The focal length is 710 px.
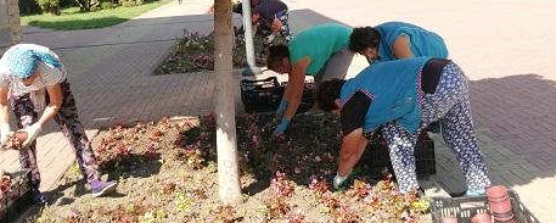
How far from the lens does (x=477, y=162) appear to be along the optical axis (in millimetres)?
4499

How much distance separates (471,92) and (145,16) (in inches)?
912

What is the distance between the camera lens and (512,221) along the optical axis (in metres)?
3.57

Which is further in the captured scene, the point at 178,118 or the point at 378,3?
the point at 378,3

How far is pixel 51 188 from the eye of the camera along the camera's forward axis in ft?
18.2

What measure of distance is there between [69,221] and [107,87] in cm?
669

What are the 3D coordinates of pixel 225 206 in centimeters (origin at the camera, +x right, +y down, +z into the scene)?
(-34, 62, 465)

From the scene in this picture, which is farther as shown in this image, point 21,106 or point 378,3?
point 378,3

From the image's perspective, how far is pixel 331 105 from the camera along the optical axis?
4.75 metres

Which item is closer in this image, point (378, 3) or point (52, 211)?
point (52, 211)

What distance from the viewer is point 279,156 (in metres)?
5.56

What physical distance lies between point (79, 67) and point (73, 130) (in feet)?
30.3

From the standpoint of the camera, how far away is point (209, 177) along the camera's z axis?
5342 mm

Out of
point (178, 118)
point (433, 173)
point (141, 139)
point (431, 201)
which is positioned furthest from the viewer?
point (178, 118)

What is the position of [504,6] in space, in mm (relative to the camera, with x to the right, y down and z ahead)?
(6904, -3192, 21480)

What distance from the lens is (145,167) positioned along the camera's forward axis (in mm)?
5782

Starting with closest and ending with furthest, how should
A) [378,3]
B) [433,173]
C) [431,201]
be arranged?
[431,201]
[433,173]
[378,3]

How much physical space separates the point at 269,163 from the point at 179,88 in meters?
5.03

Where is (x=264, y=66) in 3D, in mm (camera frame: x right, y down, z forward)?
(-219, -736, 11532)

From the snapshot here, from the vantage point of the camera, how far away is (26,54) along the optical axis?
447 cm

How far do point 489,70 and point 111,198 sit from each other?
6.63 meters

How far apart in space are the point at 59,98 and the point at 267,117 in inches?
101

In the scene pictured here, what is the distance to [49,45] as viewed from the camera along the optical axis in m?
19.0
